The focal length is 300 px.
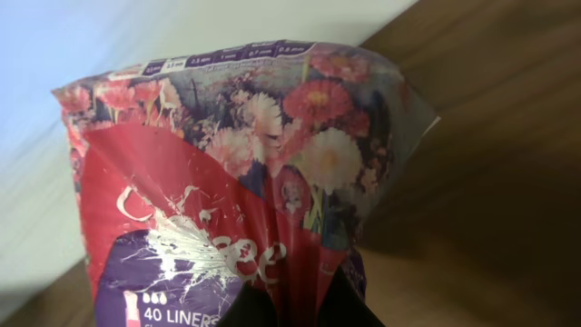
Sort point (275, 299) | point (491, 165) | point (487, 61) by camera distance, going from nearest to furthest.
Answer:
1. point (275, 299)
2. point (491, 165)
3. point (487, 61)

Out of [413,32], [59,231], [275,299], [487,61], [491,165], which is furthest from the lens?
[59,231]

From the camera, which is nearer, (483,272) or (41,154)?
(483,272)

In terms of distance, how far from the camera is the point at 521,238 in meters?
0.168

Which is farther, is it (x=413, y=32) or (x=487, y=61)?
(x=413, y=32)

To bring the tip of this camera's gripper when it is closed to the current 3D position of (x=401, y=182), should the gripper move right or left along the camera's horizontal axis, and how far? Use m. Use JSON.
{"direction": "right", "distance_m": 0.084}

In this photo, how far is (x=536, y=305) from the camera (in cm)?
15.6

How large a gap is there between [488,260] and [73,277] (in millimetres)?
489

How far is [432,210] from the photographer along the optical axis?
19.8 centimetres

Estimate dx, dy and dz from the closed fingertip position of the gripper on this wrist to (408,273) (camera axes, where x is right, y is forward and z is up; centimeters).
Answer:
(8.0, 9.8, -3.8)

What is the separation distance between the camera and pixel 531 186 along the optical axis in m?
0.174

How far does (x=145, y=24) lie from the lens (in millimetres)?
205

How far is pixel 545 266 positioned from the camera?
6.26 inches

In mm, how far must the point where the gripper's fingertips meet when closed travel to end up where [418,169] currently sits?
154

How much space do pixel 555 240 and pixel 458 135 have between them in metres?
0.081

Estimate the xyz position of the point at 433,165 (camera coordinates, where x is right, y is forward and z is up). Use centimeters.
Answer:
(10.3, 20.8, -0.2)

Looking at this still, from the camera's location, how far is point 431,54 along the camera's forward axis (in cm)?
23.8

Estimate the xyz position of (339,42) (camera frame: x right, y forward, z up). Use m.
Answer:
(0.048, 0.272, 0.111)

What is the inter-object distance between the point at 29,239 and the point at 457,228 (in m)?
0.442

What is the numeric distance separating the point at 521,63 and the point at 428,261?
0.491 feet

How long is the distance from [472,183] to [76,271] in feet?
1.596

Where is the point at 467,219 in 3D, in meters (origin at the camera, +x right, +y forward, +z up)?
(0.114, 0.186, -0.036)

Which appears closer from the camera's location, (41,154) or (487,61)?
(487,61)

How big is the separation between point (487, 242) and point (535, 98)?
3.90 inches

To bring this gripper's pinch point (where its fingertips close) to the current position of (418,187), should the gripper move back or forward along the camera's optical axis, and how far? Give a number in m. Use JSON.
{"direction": "forward", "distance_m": 0.113}

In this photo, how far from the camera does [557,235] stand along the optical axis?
6.32 inches

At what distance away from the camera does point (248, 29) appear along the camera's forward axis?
23.2 cm
